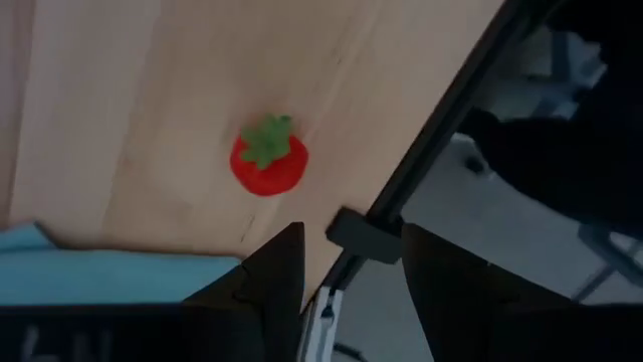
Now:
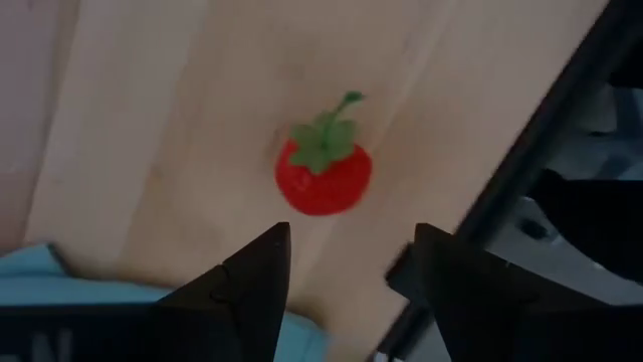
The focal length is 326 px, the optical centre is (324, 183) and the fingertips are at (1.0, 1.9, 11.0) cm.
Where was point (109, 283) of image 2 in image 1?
[98, 252]
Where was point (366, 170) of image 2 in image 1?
[302, 162]
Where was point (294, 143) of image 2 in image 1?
[244, 142]
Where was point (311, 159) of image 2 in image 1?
[258, 157]
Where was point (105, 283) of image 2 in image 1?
[95, 252]
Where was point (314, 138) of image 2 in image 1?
[261, 138]
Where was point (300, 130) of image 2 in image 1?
[248, 132]
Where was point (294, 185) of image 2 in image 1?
[247, 175]
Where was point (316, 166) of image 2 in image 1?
[262, 163]
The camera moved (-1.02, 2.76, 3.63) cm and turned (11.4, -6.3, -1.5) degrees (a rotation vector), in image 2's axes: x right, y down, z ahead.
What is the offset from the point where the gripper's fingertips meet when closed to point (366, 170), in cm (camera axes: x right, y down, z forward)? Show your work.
Same point in image 1: (302, 162)
Lens distortion: small
Without the rotation = (302, 162) rotated by (-11.4, 6.3, 1.5) degrees = (338, 227)
Disparity in y = 227 - 170 = 57 px
Pixels from centre = 227 - 183 = 44 px
Depth = (focal length · move down - pixels from centre · move ahead) / disparity = (326 · 2.76 - 44 · 3.63) / 57 = (899.76 - 159.72) / 57 = 740.04 / 57 = 13.0 cm
Right of the camera = (x - centre x) · depth / focal length = (366 - 324) · 13.0 / 326 = 1.7 cm
Down from the camera = (y - centre y) · depth / focal length = (170 - 183) · 13.0 / 326 = -0.5 cm
From the fingertips = (right, down, depth) - fingertips = (1.7, -0.5, 13.0) - (1.0, 1.9, 11.0) = (0.7, -2.4, 2.0) cm
Would closing now pinch that exact spot? no
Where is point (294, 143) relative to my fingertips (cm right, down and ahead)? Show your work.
Same point in image 1: (244, 142)
Lens distortion: small
Without the rotation = (244, 142) rotated by (-11.4, 6.3, 1.5) degrees = (282, 206)
Disparity in y = 206 - 143 = 63 px
Pixels from centre = 206 - 183 = 23 px
Depth = (focal length · move down - pixels from centre · move ahead) / disparity = (326 · 2.76 - 23 · 3.63) / 63 = (899.76 - 83.49) / 63 = 816.27 / 63 = 13.0 cm
Right of the camera = (x - centre x) · depth / focal length = (294 - 324) · 13.0 / 326 = -1.2 cm
Down from the camera = (y - centre y) · depth / focal length = (143 - 183) · 13.0 / 326 = -1.6 cm
From the fingertips = (right, down, depth) - fingertips = (-1.2, -1.6, 13.0) - (1.0, 1.9, 11.0) = (-2.2, -3.5, 2.0) cm
Would closing now pinch that exact spot? no
